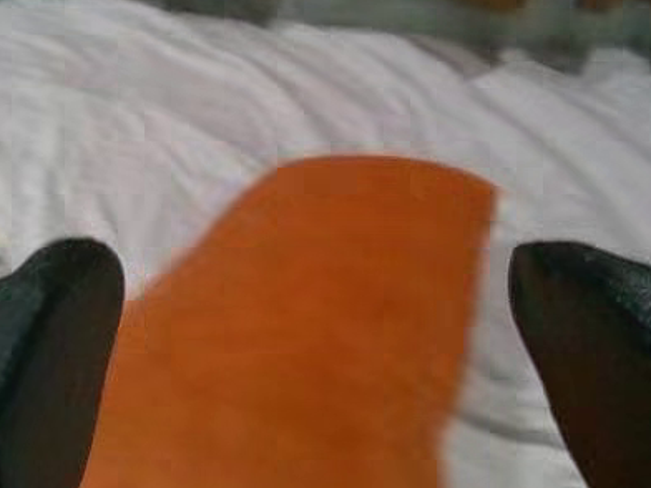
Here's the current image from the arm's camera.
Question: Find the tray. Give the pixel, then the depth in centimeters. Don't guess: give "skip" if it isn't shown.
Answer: skip

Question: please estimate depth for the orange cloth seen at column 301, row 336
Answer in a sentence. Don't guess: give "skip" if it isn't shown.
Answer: Measured from the camera, the orange cloth seen at column 301, row 336 is 34.1 cm away.

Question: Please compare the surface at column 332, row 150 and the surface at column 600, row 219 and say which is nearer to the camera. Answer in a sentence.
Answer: Measured from the camera, the closer of the surface at column 332, row 150 and the surface at column 600, row 219 is the surface at column 600, row 219.

